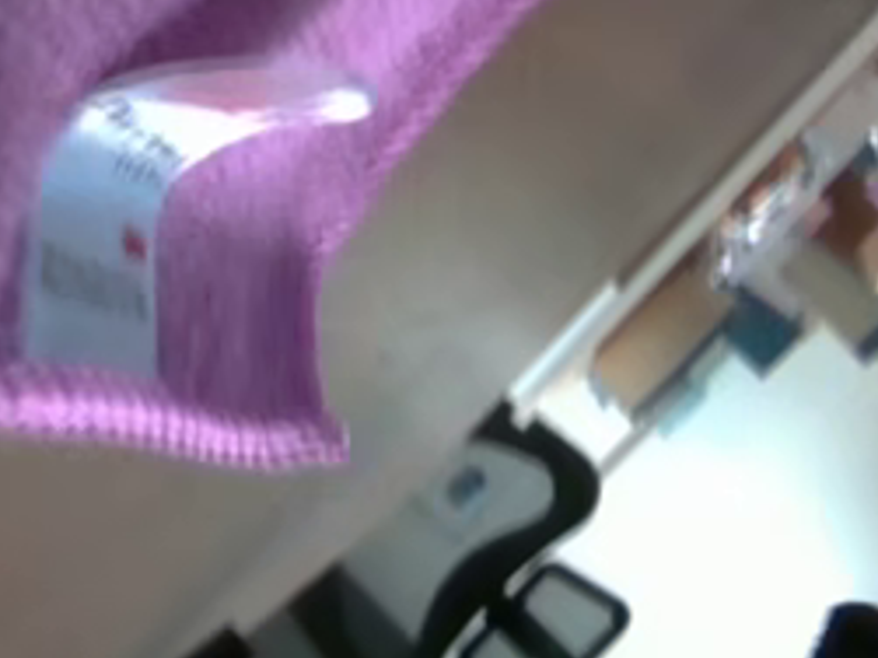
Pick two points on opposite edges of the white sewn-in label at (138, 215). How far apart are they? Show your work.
Real size ~ 2.8 cm
Edges: (26, 356), (260, 63)
Apparent size = sqrt((260 - 26)**2 + (356 - 63)**2) = 375 px
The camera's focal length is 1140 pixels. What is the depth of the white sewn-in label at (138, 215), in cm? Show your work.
Depth = focal length * real size / apparent size = 1140 * 2.8 / 375 = 8.5 cm
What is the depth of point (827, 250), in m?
1.68
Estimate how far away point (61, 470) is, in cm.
16.4
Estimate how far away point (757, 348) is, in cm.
160.8
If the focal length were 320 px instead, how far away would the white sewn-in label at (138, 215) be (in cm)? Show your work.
Depth = focal length * real size / apparent size = 320 * 2.8 / 375 = 2.4 cm
